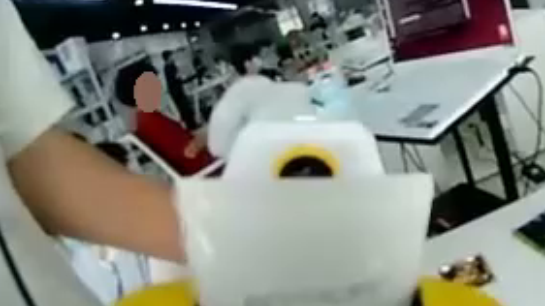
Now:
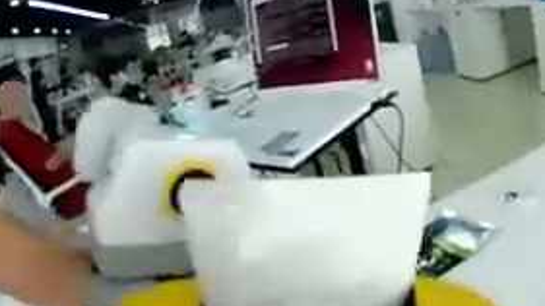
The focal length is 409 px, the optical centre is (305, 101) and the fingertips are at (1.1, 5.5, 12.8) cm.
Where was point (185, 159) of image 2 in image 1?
[297, 142]
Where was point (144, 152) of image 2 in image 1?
[257, 135]
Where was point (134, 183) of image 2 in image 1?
[246, 167]
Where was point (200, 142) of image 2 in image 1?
[320, 122]
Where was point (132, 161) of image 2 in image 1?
[245, 146]
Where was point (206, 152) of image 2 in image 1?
[323, 133]
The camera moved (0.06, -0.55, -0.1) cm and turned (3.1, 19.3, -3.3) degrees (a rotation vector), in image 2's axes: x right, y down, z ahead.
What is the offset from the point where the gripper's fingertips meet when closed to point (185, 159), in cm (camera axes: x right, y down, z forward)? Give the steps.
Same point in image 1: (297, 142)
Lens distortion: too large to triangulate
Depth ~ 15.8 cm
Right of the camera ~ -4.8 cm
Down from the camera ~ 2.4 cm
Offset = (right, down, depth) - fingertips = (-4.8, 2.4, 15.8) - (1.1, 5.5, 12.8) = (-5.9, -3.1, 3.0) cm
Between the fingers? no
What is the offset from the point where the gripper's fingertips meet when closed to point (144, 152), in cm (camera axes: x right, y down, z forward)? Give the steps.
Same point in image 1: (257, 135)
Lens distortion: too large to triangulate
Depth ~ 15.0 cm
Right of the camera ~ -6.3 cm
Down from the camera ~ 2.0 cm
Offset = (right, down, depth) - fingertips = (-6.3, 2.0, 15.0) - (1.1, 5.5, 12.8) = (-7.4, -3.5, 2.2) cm
Between the fingers? no
